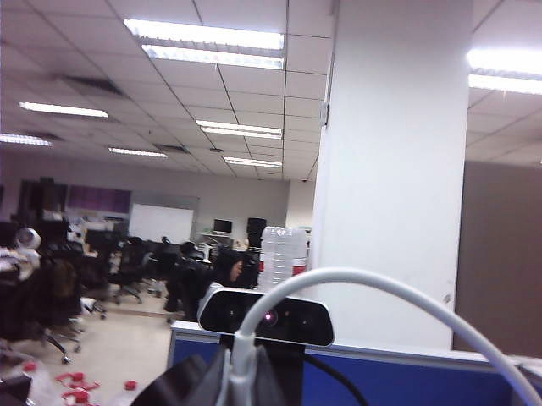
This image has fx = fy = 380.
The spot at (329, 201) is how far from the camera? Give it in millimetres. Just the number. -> 1762
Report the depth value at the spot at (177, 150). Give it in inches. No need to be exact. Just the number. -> 223
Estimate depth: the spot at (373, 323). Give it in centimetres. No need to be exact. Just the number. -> 163
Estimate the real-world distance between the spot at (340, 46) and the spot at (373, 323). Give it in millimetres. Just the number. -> 1296
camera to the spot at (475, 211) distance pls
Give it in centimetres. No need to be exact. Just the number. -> 165
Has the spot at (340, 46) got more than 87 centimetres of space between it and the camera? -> Yes
